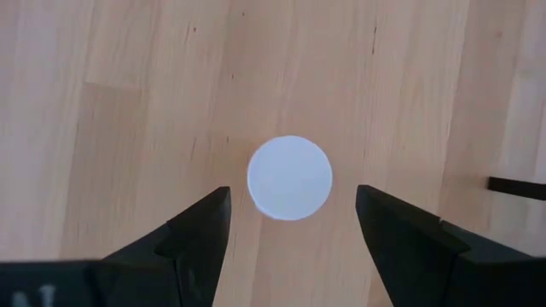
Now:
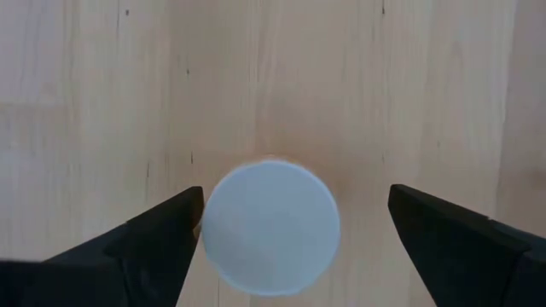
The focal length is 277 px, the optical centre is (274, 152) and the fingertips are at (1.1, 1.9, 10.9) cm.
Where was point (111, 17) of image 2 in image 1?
[182, 31]
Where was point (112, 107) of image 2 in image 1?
[174, 95]
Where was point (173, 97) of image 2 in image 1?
[220, 93]
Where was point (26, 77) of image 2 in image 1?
[115, 66]
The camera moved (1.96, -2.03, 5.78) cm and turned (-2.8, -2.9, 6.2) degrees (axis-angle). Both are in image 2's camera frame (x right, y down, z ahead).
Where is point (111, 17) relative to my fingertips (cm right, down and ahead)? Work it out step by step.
In image 1: (182, 31)
Lens distortion: small
Corrected for the turn = (182, 31) rotated by (2.8, 2.9, -6.2) degrees = (182, 27)
Shift in x = 182 - 111 = 71 px
Pixels from centre = 182 - 274 = -92 px
Depth = (focal length · move right - pixels from centre · move ahead) / shift = (277 · 1.96 - (-92) · 5.78) / 71 = (542.92 - (-531.76)) / 71 = 1074.68 / 71 = 15.1 cm
Right of the camera ≈ -9.0 cm
Down from the camera ≈ -7.5 cm
Offset = (right, down, depth) - fingertips = (-9.0, -7.5, 15.1) - (1.1, 1.9, 10.9) = (-10.1, -9.4, 4.2) cm
Is that point where the fingertips would close? no
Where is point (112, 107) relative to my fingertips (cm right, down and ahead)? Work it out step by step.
In image 1: (174, 95)
Lens distortion: small
Corrected for the turn = (174, 95) rotated by (2.8, 2.9, -6.2) degrees = (182, 92)
Shift in x = 182 - 112 = 70 px
Pixels from centre = 182 - 274 = -92 px
Depth = (focal length · move right - pixels from centre · move ahead) / shift = (277 · 1.96 - (-92) · 5.78) / 70 = (542.92 - (-531.76)) / 70 = 1074.68 / 70 = 15.4 cm
Right of the camera = (x - centre x) · depth / focal length = (112 - 274) · 15.4 / 277 = -9.0 cm
Down from the camera = (y - centre y) · depth / focal length = (107 - 152) · 15.4 / 277 = -2.5 cm
Offset = (right, down, depth) - fingertips = (-9.0, -2.5, 15.4) - (1.1, 1.9, 10.9) = (-10.1, -4.4, 4.5) cm
Is that point where the fingertips would close? no
